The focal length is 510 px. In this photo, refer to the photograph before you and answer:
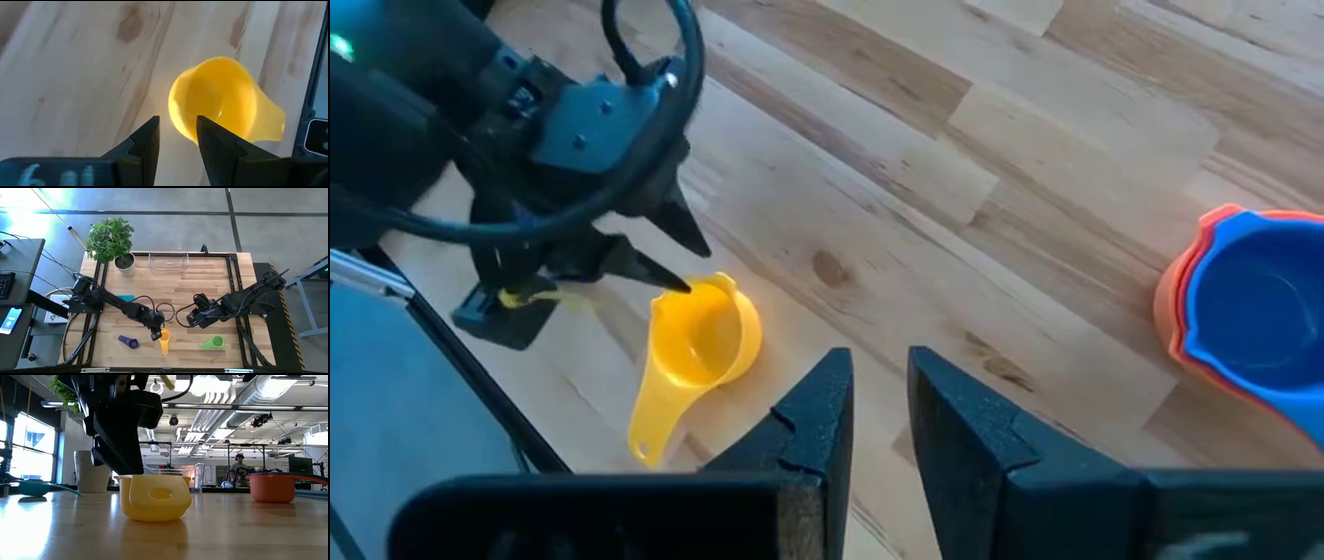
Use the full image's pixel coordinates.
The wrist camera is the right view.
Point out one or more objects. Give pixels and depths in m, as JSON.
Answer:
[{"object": "blue cup", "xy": [1263, 317], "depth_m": 0.245}, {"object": "orange cup", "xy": [1178, 292], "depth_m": 0.229}]

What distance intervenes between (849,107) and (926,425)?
0.302 m

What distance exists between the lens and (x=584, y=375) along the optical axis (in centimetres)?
40.3

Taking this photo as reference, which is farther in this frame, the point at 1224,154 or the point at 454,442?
the point at 454,442

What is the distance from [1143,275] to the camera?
0.931 feet

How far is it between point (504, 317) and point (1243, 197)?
381mm

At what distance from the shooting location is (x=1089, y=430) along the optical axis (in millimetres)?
284

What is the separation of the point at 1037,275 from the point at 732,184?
22.3 cm

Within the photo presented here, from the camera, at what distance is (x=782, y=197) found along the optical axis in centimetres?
36.3

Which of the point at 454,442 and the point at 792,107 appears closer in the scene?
the point at 792,107

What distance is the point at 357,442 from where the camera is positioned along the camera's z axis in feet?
1.593

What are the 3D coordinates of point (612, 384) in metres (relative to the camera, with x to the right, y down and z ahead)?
(-0.176, 0.080, 0.393)

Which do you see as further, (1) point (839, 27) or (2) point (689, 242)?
(1) point (839, 27)

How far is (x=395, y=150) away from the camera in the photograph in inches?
6.13

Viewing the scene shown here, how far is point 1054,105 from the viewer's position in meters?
0.309

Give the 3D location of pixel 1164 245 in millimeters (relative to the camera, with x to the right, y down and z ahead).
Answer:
(185, -20, 282)

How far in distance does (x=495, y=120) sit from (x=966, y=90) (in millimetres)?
263

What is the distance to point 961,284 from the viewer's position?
0.316m
